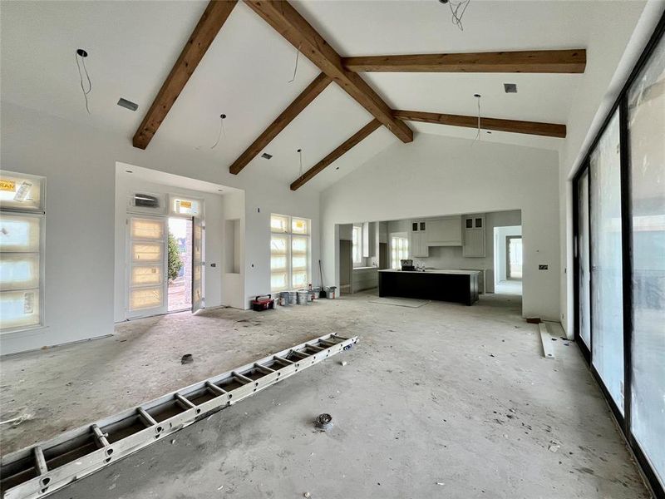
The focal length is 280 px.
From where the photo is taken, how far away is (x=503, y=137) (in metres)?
5.59

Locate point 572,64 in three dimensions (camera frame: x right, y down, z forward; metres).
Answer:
(2.54, -1.96, 2.94)

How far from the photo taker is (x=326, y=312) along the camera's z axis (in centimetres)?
651

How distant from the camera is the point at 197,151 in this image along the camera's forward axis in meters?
5.78

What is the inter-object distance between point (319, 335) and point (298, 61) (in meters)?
4.45

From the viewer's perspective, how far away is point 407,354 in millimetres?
3705

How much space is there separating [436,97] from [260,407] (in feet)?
17.7

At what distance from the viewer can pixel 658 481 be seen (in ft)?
4.93

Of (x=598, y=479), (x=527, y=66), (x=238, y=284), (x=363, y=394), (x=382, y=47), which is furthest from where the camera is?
(x=238, y=284)

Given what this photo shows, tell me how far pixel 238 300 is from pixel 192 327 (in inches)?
71.6

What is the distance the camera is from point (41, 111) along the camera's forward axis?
4004 mm

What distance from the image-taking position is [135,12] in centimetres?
314

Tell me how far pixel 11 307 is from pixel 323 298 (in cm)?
636

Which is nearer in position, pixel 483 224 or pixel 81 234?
pixel 81 234

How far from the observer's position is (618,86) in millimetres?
2000

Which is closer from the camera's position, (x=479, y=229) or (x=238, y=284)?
(x=238, y=284)

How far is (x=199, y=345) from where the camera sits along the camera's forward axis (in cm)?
415

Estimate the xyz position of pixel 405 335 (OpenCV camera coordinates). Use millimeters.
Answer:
(1201, 1420, 4570)

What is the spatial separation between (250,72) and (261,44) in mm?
496

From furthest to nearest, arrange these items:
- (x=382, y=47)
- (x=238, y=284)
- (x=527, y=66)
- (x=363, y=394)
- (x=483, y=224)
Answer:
(x=483, y=224)
(x=238, y=284)
(x=382, y=47)
(x=527, y=66)
(x=363, y=394)

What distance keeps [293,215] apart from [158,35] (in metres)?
5.13

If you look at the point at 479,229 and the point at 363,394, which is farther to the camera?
the point at 479,229

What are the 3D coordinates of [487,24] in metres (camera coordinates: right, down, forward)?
(1.62, -2.35, 2.89)
